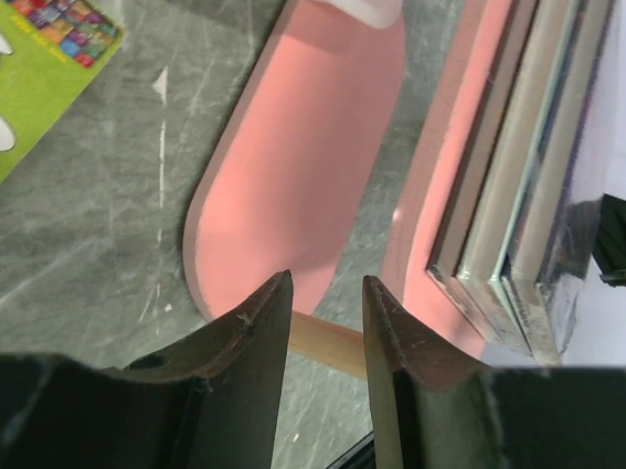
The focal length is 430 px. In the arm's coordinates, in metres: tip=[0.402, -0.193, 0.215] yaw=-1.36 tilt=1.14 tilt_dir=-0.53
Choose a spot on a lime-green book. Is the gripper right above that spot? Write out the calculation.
Lime-green book: pixel (53, 41)
Where the gripper would land: (64, 230)
Gap right in the image ≈ -0.014 m
Gap up in the image ≈ 0.100 m
Image right, in the arm's axes = (cos(yaw), sin(yaw)) = (cos(-1.36), sin(-1.36)) = (0.209, -0.978)
Image up, in the arm's axes = (-sin(yaw), cos(yaw)) = (0.978, 0.209)
Move = gap right × image right + gap up × image up = -0.014 × (0.209, -0.978) + 0.100 × (0.978, 0.209) = (0.095, 0.035) m
Target = tip + move = (0.402, -0.193) + (0.095, 0.035) = (0.497, -0.158) m
Distance to move = √(0.095² + 0.035²) = 0.101 m
Lined up (within 0.02 m)? 0.101 ≥ 0.02, so no
